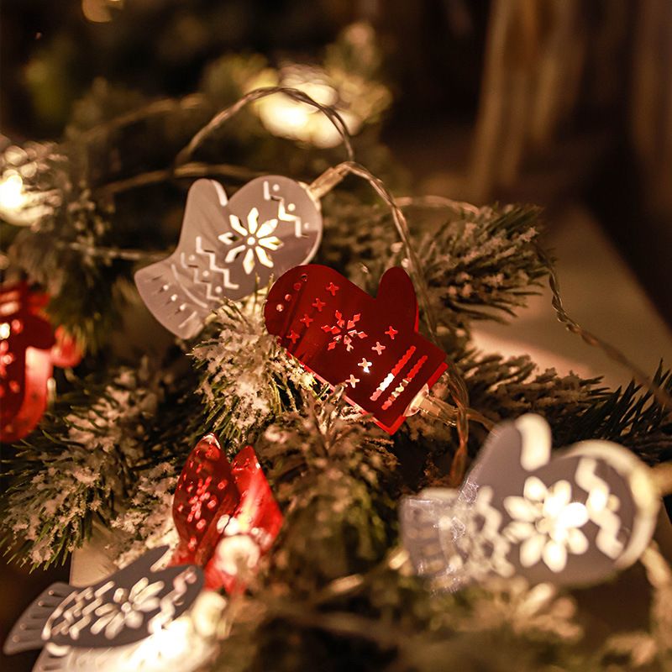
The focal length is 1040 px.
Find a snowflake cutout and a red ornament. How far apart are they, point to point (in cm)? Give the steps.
Snowflake cutout: at (547, 523), depth ≈ 23.5 cm
Red ornament: at (356, 338), depth ≈ 27.6 cm
Gap in the image plane ≈ 6.0 cm
Depth gap = 27.6 - 23.5 = 4.1 cm
Total distance = √(gap in the image plane² + depth gap²) = √(6.0² + 4.1²) = 7.3 cm
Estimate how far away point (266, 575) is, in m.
0.245
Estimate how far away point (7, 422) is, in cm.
31.2
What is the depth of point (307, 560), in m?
0.238
